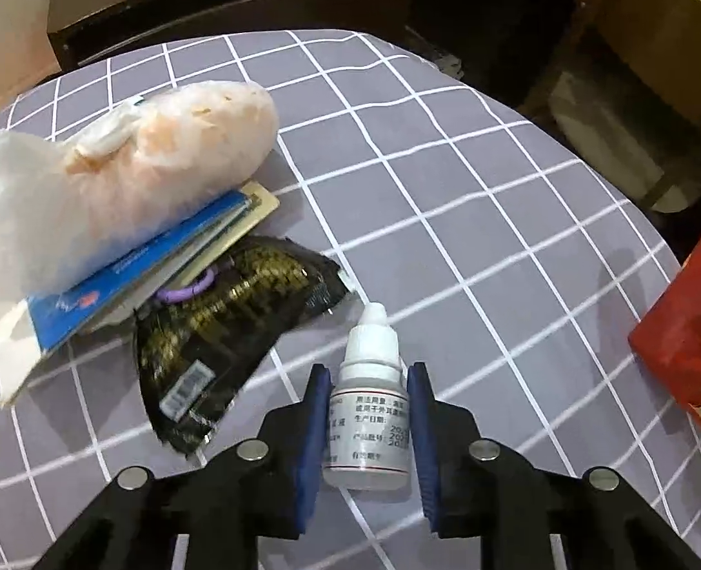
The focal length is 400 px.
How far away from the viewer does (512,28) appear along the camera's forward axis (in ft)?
2.510

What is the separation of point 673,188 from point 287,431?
2.948 ft

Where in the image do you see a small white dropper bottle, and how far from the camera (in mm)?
[368, 407], 104 mm

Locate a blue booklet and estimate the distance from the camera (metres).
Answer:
(135, 278), 0.115 metres

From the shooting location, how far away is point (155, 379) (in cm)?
11.2

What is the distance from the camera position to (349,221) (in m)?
0.158

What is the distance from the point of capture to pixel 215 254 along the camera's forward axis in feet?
0.447

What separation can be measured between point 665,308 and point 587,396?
0.056 m

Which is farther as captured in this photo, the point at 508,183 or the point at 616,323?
the point at 508,183

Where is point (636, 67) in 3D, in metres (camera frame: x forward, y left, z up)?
(0.436, -0.449, 0.343)

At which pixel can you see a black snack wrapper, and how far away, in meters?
[231, 330], 0.121 meters

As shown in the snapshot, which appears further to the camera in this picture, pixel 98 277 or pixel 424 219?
pixel 424 219

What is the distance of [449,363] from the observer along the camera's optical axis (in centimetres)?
14.0

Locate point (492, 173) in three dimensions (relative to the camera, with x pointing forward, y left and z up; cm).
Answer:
(17.7, -6.7, 5.3)

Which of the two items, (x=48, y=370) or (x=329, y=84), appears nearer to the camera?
(x=48, y=370)

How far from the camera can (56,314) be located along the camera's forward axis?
0.350 feet

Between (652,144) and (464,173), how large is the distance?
2.680 ft

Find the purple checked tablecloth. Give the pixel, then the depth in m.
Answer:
[496, 213], 0.168 m

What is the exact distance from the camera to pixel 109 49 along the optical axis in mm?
370

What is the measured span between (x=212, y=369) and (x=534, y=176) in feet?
0.556

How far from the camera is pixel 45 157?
0.079m
